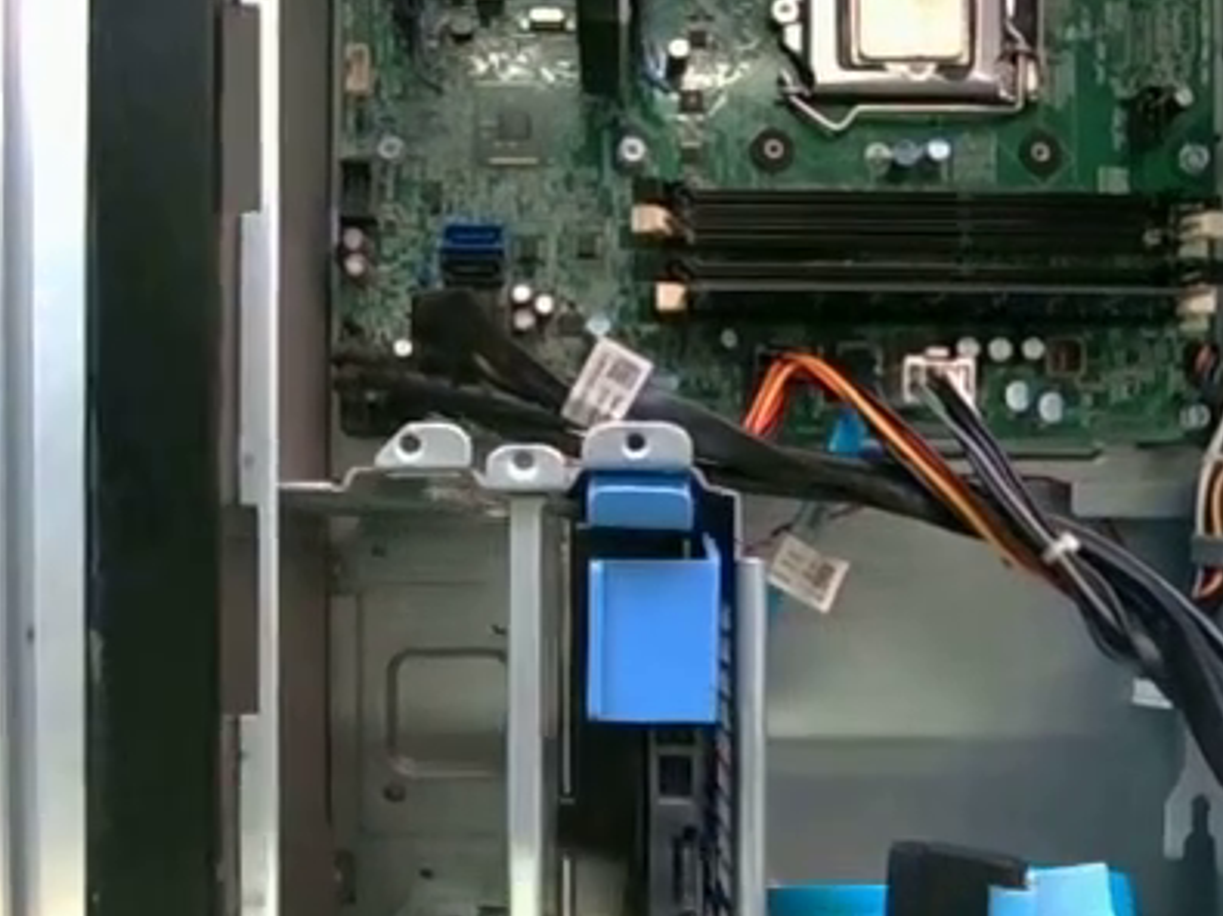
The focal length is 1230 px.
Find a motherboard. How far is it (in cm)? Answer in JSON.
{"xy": [722, 82], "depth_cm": 33.7}
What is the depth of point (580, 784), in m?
0.201
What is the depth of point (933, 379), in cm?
31.1
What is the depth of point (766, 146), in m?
0.337
